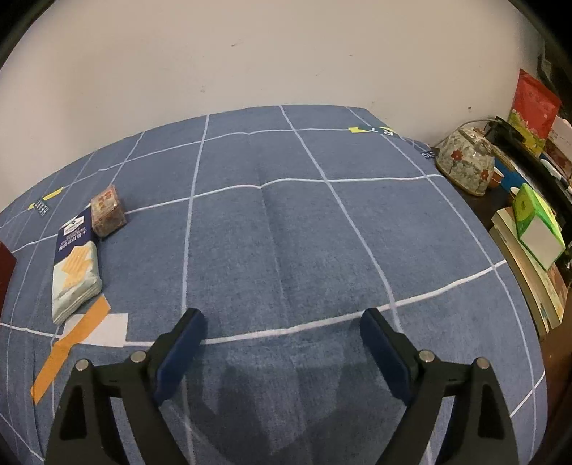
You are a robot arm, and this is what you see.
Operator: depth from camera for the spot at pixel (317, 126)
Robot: 29.3 centimetres
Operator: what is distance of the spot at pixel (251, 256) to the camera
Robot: 14.3 centimetres
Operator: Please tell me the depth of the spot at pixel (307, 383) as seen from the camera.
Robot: 9.1 centimetres
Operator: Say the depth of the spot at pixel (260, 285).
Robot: 12.8 centimetres
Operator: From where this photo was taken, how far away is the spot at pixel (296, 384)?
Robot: 9.0 centimetres
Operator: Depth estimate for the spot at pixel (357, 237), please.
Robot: 15.4 centimetres
